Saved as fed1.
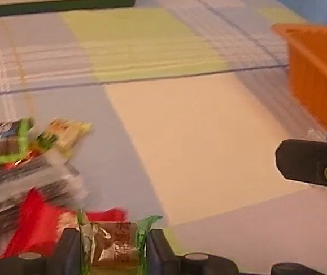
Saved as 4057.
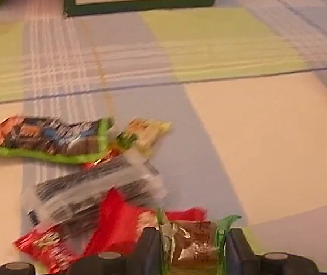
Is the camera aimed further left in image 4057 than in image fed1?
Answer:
yes
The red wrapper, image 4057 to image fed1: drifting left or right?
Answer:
left
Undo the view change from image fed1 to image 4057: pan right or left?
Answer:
right
